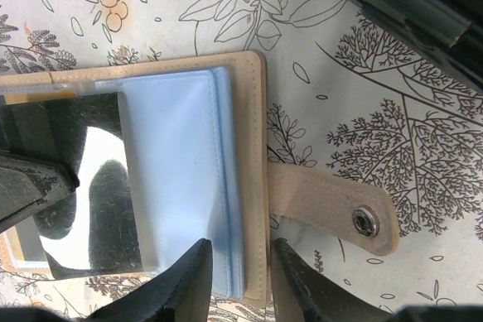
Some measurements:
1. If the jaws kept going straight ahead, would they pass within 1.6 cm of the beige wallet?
no
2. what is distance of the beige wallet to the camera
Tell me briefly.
Roughly 13.3 cm from the viewpoint.
